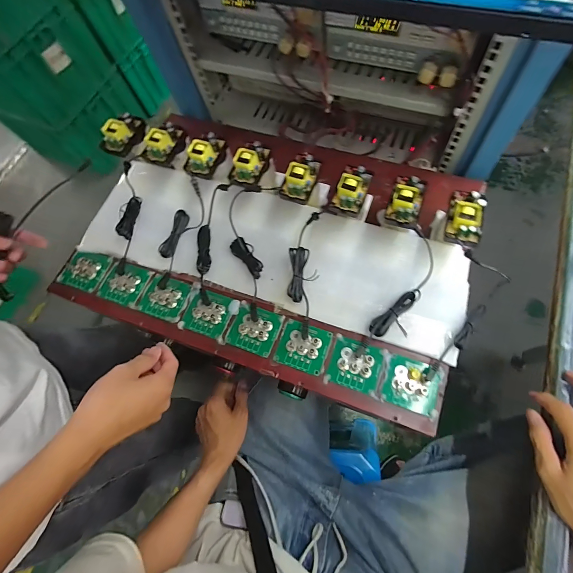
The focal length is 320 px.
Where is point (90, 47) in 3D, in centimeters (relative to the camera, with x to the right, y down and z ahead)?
(-78.1, -96.7, 135.1)

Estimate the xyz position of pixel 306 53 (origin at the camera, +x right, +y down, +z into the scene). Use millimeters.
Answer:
(34, -369, 503)

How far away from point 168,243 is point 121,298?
107mm

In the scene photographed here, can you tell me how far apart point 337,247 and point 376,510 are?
1.404 feet

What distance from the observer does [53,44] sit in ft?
4.069

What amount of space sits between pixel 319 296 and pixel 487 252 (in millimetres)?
1080

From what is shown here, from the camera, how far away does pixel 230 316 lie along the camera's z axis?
1.524ft

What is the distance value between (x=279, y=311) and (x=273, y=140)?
33.6 cm

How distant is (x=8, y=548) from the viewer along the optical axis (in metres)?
0.267

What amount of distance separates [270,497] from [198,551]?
112 mm

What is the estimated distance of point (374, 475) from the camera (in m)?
0.615

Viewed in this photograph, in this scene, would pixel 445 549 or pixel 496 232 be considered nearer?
pixel 445 549

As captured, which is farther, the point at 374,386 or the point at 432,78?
the point at 432,78

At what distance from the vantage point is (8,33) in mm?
1105

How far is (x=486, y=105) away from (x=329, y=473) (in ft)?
2.029

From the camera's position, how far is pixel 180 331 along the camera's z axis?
0.465 metres

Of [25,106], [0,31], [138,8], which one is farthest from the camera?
[25,106]

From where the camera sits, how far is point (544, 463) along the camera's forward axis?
1.086 feet

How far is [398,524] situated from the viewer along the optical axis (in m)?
0.487

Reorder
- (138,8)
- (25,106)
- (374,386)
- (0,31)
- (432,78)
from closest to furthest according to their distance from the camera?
(374,386) < (432,78) < (138,8) < (0,31) < (25,106)

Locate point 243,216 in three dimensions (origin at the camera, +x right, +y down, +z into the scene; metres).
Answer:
(-0.065, -0.111, 0.509)

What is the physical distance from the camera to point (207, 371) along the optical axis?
3.454 feet

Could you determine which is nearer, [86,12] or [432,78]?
[432,78]
